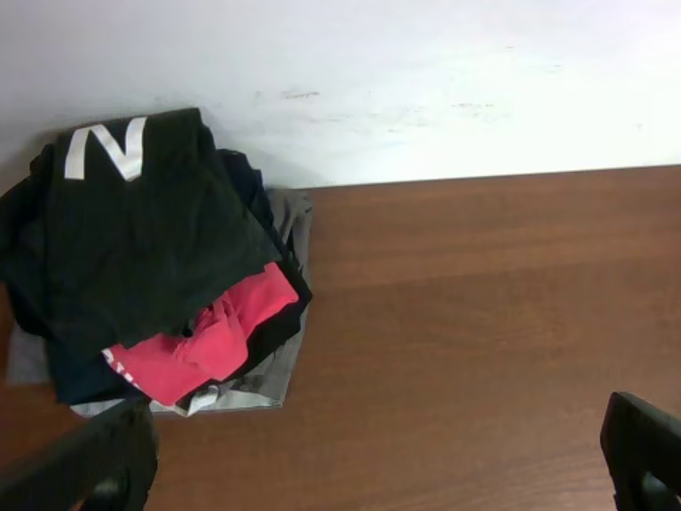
How distant is the spot at pixel [267, 315] from the red T-shirt @ [213, 341]?
A) 4.5 cm
B) 2.7 cm
C) 7.4 cm
D) 12.3 cm
Answer: C) 7.4 cm
hey which is further back, the spot at pixel [424, 311] or the red T-shirt @ [213, 341]
A) the spot at pixel [424, 311]
B) the red T-shirt @ [213, 341]
Answer: A) the spot at pixel [424, 311]
Determine the distance from the grey folded garment @ [284, 383] to the spot at pixel [424, 311].
A) 8.5 cm
B) 18.7 cm
Answer: B) 18.7 cm
